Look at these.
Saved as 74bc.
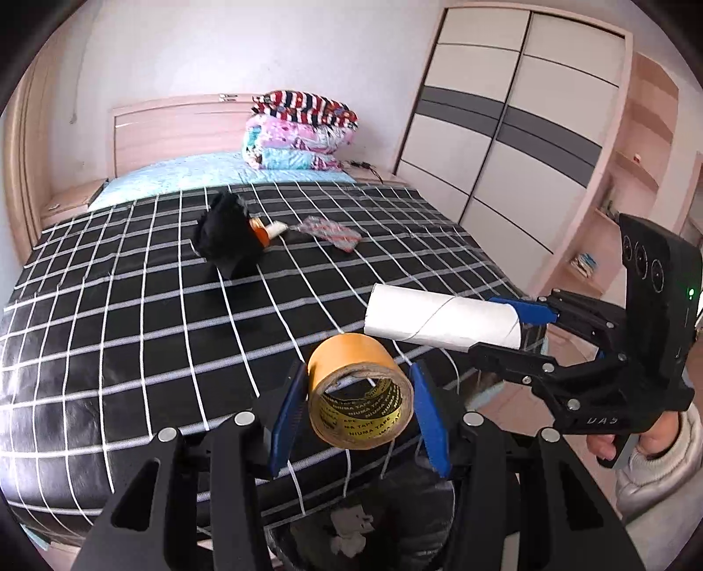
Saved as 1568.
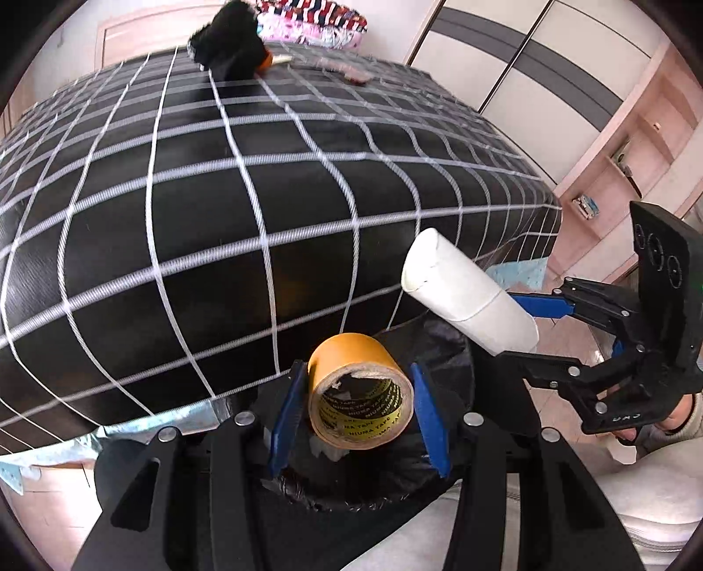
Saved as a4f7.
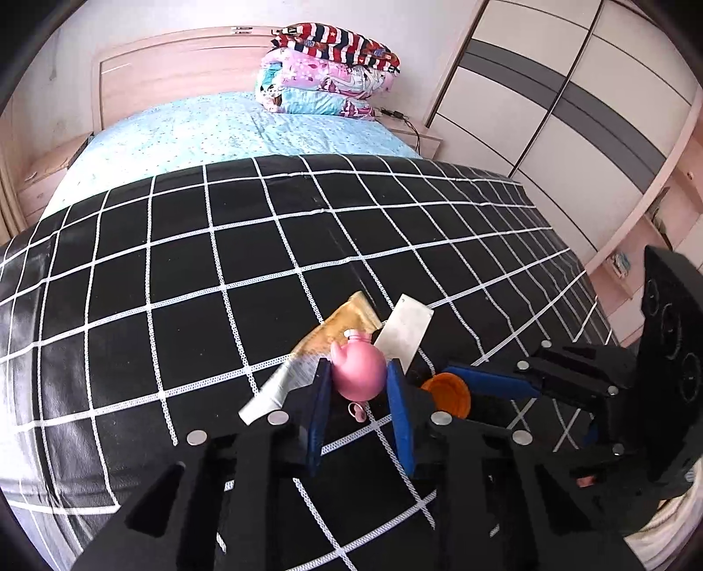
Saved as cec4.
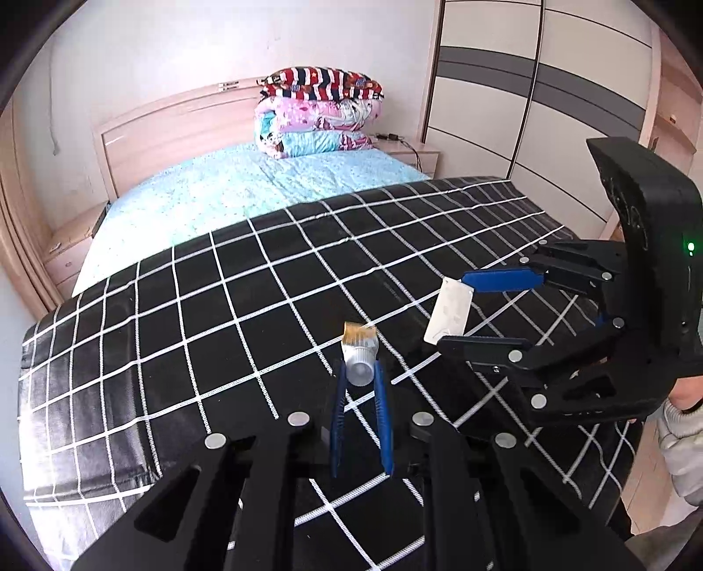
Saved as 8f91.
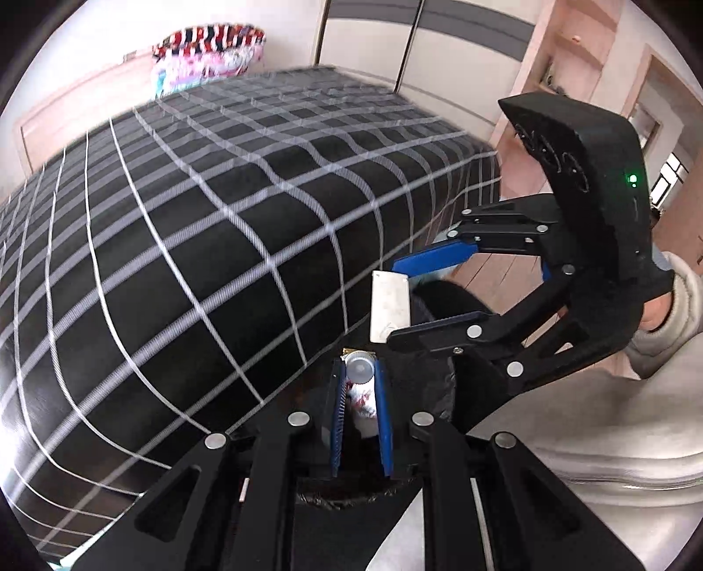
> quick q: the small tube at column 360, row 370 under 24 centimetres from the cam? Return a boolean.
true
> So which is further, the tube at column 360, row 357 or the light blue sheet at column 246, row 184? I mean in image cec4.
the light blue sheet
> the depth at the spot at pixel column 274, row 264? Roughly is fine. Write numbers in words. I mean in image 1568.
twelve centimetres
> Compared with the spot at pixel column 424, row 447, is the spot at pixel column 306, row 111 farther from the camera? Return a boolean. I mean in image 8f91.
true
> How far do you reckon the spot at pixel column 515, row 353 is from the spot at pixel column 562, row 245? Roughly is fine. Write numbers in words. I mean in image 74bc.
one hundred sixty-five centimetres
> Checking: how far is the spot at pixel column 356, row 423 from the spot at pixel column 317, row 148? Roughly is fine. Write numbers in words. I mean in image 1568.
fifteen centimetres
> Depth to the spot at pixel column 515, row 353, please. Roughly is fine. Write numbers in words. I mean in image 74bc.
thirteen centimetres
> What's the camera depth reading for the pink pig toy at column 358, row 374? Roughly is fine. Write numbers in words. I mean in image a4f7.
twelve centimetres
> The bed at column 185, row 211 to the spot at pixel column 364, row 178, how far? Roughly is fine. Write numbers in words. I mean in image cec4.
seventy-six centimetres
